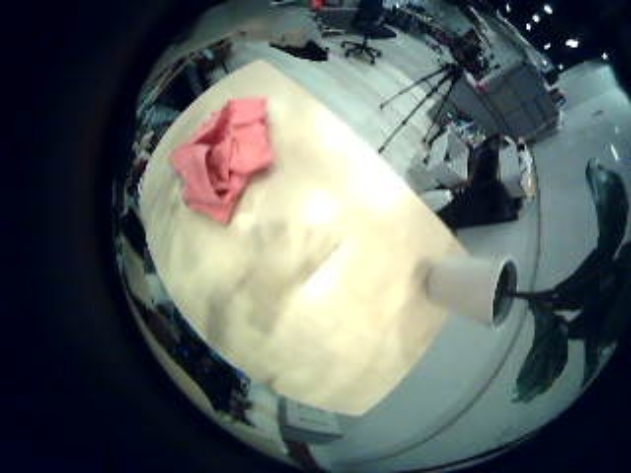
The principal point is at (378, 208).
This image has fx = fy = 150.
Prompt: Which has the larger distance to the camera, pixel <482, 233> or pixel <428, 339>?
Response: pixel <482, 233>

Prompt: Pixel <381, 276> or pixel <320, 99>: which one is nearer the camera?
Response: pixel <381, 276>

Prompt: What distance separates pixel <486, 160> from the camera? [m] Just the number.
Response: 1.066

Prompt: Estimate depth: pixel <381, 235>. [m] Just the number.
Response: 0.380

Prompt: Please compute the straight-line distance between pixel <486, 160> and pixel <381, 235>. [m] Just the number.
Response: 1.243

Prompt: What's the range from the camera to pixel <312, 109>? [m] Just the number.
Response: 0.369

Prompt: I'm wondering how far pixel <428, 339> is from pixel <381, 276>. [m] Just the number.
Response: 0.304

